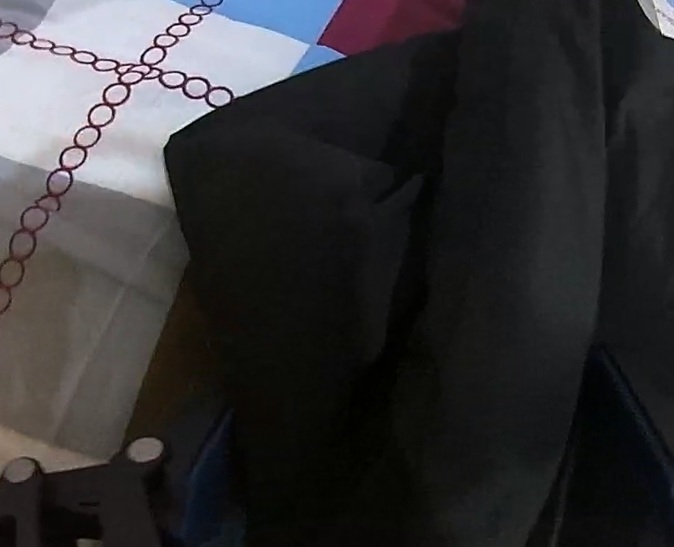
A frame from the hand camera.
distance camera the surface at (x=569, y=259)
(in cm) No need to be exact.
9
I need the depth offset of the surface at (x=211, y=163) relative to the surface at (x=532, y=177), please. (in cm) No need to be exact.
3
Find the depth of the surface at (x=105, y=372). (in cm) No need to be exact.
11
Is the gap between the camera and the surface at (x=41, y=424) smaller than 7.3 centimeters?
No
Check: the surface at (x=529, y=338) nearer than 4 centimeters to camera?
No
